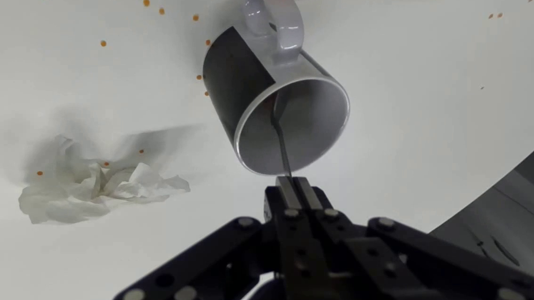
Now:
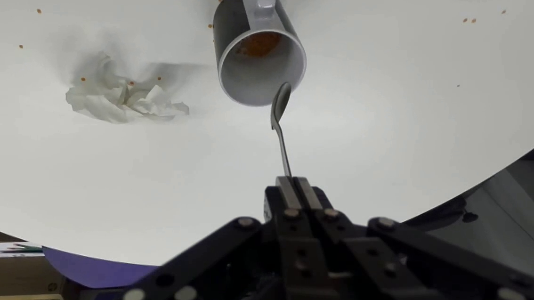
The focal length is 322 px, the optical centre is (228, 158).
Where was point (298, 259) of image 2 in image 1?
on the gripper
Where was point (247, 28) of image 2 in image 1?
[270, 81]
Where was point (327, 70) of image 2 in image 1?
hidden
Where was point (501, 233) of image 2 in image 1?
[494, 210]
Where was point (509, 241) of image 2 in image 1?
[504, 217]
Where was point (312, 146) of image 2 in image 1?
[331, 185]
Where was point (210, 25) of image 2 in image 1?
[199, 76]
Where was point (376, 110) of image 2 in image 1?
[398, 133]
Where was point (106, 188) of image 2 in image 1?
[93, 287]
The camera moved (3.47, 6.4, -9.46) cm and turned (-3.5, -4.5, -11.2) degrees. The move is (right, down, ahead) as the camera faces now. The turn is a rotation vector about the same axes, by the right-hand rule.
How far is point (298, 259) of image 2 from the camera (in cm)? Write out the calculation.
In image 1: it moves with the camera, so can't triangulate
Depth ≈ 9.1 cm
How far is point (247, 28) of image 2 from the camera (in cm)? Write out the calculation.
In image 1: (270, 81)
Lens distortion: small
With the camera's turn undone = (270, 81) rotated by (3.5, 4.5, 11.2) degrees = (313, 71)
Disparity in x = 313 − 247 = 66 px
Pixels from centre = 313 − 228 = 85 px
Depth = (focal length × move right − pixels from centre × move ahead) ÷ disparity = (322 × 3.47 − 85 × (-9.46)) ÷ 66 = (1117.34 − (-804.1)) ÷ 66 = 1921.44 ÷ 66 = 29.1 cm
